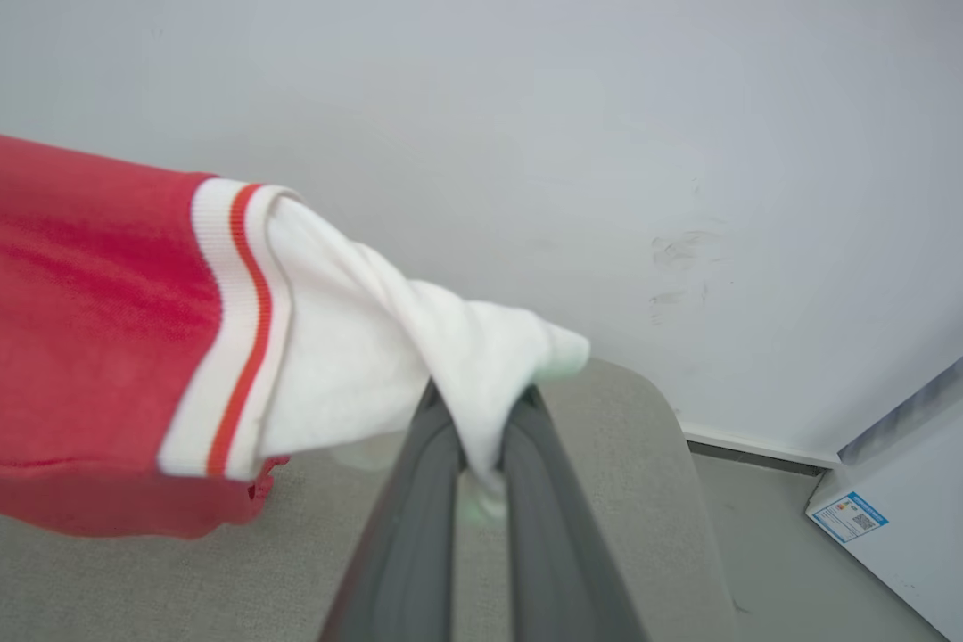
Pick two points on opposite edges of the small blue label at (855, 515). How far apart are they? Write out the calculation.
Physical size ≈ 9.3 cm
Endpoints: (828, 531), (871, 506)
Size in pixels = √((871 − 828)² + (531 − 506)²) = 50 px
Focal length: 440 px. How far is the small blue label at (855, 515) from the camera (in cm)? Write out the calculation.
Distance = focal length × physical size / size in pixels = 440 × 9.3 / 50 = 81.8 cm
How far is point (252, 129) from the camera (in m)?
0.574
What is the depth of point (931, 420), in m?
0.702
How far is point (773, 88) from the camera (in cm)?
47.4
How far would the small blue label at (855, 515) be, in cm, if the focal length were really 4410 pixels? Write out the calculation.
Distance = focal length × physical size / size in pixels = 4410 × 9.3 / 50 = 820.3 cm
